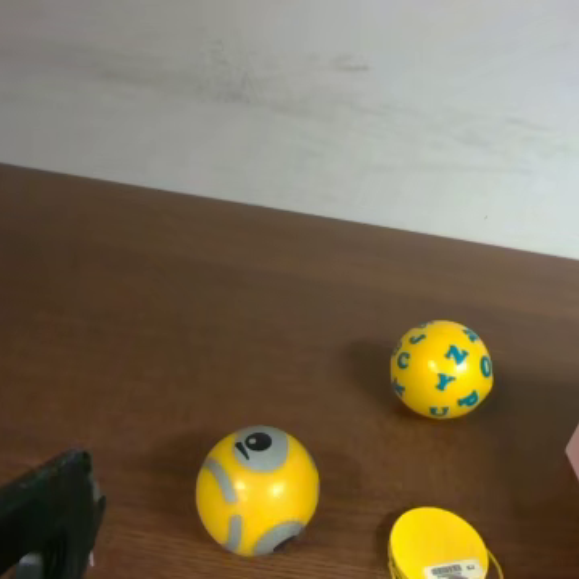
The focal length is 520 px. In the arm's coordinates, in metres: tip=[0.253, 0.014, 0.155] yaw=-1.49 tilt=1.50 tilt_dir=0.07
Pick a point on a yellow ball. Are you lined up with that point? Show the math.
Yellow ball: pixel (259, 473)
Going straight down, the gripper lands: below the picture
Gap right in the picture: about -0.022 m
Gap up in the picture: about 0.091 m
Picture right, in the arm's axes = (cos(yaw), sin(yaw)) = (cos(-1.49), sin(-1.49)) = (0.081, -0.997)
Picture up, in the arm's axes = (-sin(yaw), cos(yaw)) = (0.997, 0.081)
Move = gap right * picture right + gap up * picture up = -0.022 * (0.081, -0.997) + 0.091 * (0.997, 0.081) = (0.089, 0.029) m
Target = tip + move = (0.253, 0.014) + (0.089, 0.029) = (0.342, 0.043) m
Distance to move = sqrt(0.089^2 + 0.029^2) = 0.094 m
Lined up (within 0.02 m)? 0.094 >= 0.02, so no
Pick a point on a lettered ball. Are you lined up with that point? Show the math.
Lettered ball: pixel (441, 367)
Going straight down, the gripper lands: below the picture
Gap right in the picture: about 0.074 m
Gap up in the picture: about 0.187 m
Picture right, in the arm's axes = (cos(yaw), sin(yaw)) = (cos(-1.49), sin(-1.49)) = (0.081, -0.997)
Picture up, in the arm's axes = (-sin(yaw), cos(yaw)) = (0.997, 0.081)
Move = gap right * picture right + gap up * picture up = 0.074 * (0.081, -0.997) + 0.187 * (0.997, 0.081) = (0.192, -0.059) m
Target = tip + move = (0.253, 0.014) + (0.192, -0.059) = (0.445, -0.045) m
Distance to move = sqrt(0.192^2 + (-0.059)^2) = 0.201 m
Lined up (within 0.02 m)? 0.201 >= 0.02, so no
